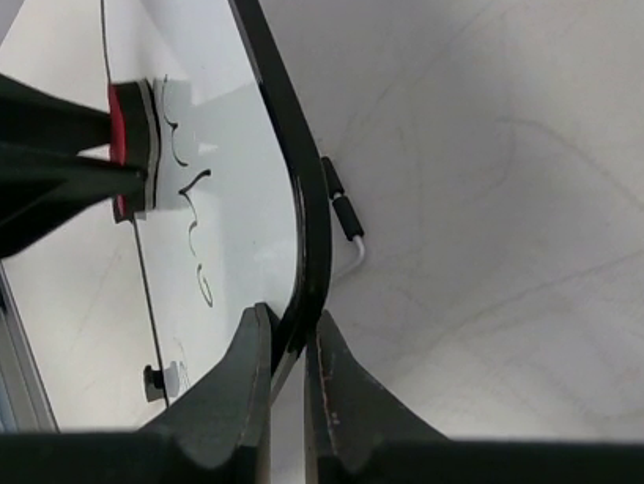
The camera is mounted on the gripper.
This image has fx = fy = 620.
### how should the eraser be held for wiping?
grip it firmly by its sides and keep the wiping face flat, with light, even pressure.

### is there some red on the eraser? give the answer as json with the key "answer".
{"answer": "yes"}

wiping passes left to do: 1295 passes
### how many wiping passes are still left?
there are 1295 passes left.

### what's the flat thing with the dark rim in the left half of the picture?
it's a small whiteboard.

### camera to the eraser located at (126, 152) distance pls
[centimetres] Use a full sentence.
In camera coordinates, the eraser located at (126, 152) has a depth of 27.8cm.

